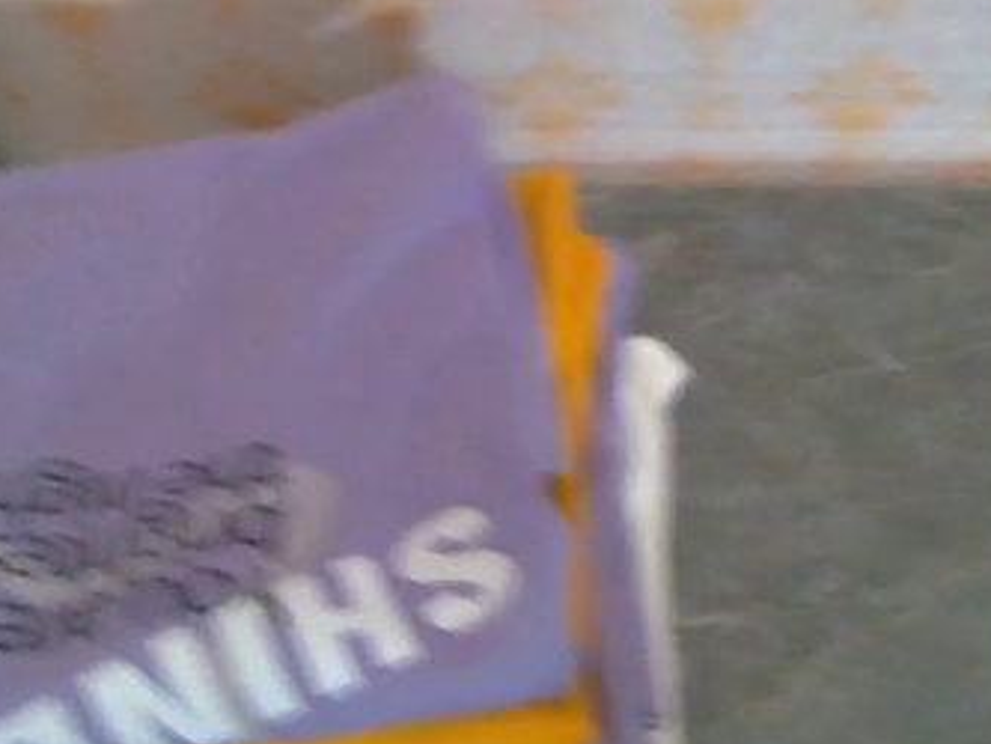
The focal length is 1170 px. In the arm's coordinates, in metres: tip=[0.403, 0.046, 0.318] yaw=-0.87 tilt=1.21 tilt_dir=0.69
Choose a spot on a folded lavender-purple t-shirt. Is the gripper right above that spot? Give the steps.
Folded lavender-purple t-shirt: at (209, 385)
Going straight down, the gripper lands: below the picture
Gap right in the picture ≈ -0.089 m
Gap up in the picture ≈ 0.175 m
Picture right, in the arm's axes = (cos(yaw), sin(yaw)) = (cos(-0.87), sin(-0.87)) = (0.645, -0.764)
Picture up, in the arm's axes = (-sin(yaw), cos(yaw)) = (0.764, 0.645)
Move = gap right × picture right + gap up × picture up = -0.089 × (0.645, -0.764) + 0.175 × (0.764, 0.645) = (0.076, 0.181) m
New position = tip + move = (0.403, 0.046) + (0.076, 0.181) = (0.479, 0.227) m
Distance to move = √(0.076² + 0.181²) = 0.196 m
Lined up (within 0.02 m)? 0.196 ≥ 0.02, so no
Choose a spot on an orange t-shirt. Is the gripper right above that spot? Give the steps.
Orange t-shirt: at (560, 302)
Going straight down, the gripper lands: below the picture
Gap right in the picture ≈ 0.020 m
Gap up in the picture ≈ 0.212 m
Picture right, in the arm's axes = (cos(yaw), sin(yaw)) = (cos(-0.87), sin(-0.87)) = (0.645, -0.764)
Picture up, in the arm's axes = (-sin(yaw), cos(yaw)) = (0.764, 0.645)
Move = gap right × picture right + gap up × picture up = 0.020 × (0.645, -0.764) + 0.212 × (0.764, 0.645) = (0.175, 0.121) m
New position = tip + move = (0.403, 0.046) + (0.175, 0.121) = (0.578, 0.167) m
Distance to move = √(0.175² + 0.121²) = 0.213 m
Lined up (within 0.02 m)? 0.213 ≥ 0.02, so no
